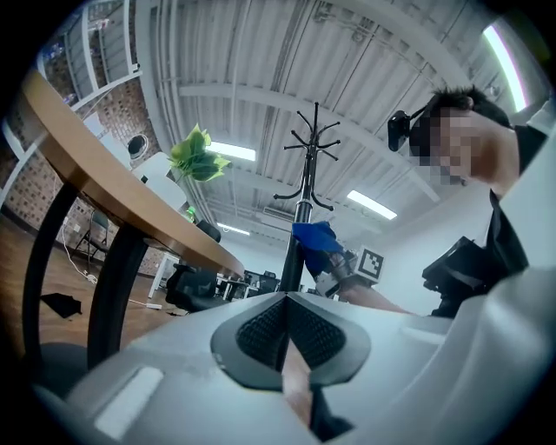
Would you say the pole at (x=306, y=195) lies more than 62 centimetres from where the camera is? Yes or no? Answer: No.
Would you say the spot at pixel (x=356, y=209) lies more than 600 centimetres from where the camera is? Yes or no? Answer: No.
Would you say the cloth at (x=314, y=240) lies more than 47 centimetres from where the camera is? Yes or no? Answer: No.
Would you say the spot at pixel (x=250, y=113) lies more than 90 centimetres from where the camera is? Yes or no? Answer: Yes.
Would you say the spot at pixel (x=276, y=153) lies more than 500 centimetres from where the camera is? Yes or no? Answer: No.
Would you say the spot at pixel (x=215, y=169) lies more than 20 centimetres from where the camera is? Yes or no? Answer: Yes.
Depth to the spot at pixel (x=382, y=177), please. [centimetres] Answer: About 216 centimetres.
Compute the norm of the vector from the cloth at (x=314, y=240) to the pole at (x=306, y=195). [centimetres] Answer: About 20 centimetres.
